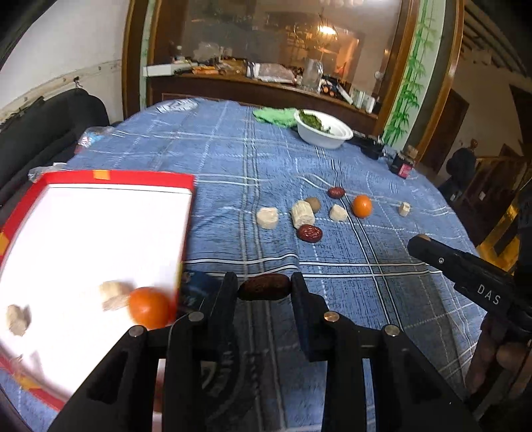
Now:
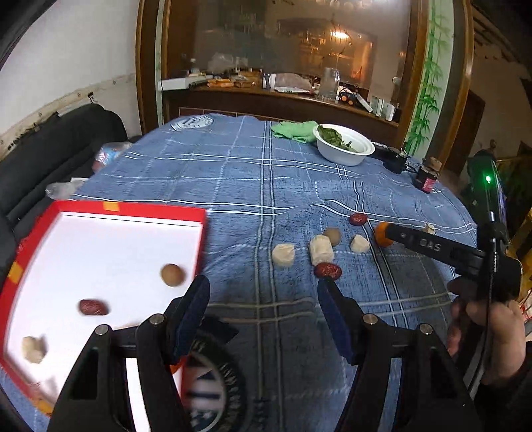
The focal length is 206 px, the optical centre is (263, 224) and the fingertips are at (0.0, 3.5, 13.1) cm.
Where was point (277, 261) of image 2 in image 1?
[262, 222]
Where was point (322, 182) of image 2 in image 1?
[302, 159]
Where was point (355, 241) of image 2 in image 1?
[334, 210]
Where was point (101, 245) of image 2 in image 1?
[91, 212]
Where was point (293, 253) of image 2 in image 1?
[276, 216]
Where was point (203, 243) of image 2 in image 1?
[192, 207]
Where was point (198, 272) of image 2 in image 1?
[188, 232]
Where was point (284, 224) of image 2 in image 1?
[267, 191]
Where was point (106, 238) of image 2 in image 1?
[96, 204]
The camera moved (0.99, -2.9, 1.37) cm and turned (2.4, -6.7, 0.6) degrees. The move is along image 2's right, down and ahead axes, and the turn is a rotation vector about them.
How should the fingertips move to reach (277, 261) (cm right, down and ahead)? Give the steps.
Same point in image 1: (262, 222)
Lens distortion: small
Without the rotation = (262, 222) rotated by (-2.4, 6.7, -0.6) degrees = (286, 231)
Disparity in y = 231 - 261 = -30 px
Pixels from centre = 231 - 224 = 7 px
Depth = (focal length * move down - pixels from centre * move ahead) / disparity = (206 * (-2.9) - 7 * 1.37) / (-30) = (-597.4 - 9.59) / (-30) = -606.99 / (-30) = 20.2 cm
Right of the camera = (x - centre x) * depth / focal length = (277 - 263) * 20.2 / 206 = 1.4 cm
Down from the camera = (y - centre y) * depth / focal length = (261 - 224) * 20.2 / 206 = 3.6 cm
Offset = (right, down, depth) - fingertips = (1.4, 3.6, 20.2) - (0.0, 3.5, 13.1) = (1.4, 0.1, 7.1) cm
Would the fingertips close on that exact spot? no
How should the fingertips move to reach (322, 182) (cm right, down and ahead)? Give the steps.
Same point in image 1: (302, 159)
Lens distortion: too large to triangulate
Depth ≈ 29.8 cm
Right of the camera ≈ 8.9 cm
Down from the camera ≈ -6.4 cm
Offset = (right, down, depth) - fingertips = (8.9, -6.4, 29.8) - (0.0, 3.5, 13.1) = (8.9, -9.9, 16.7) cm
Would the fingertips close on that exact spot? no
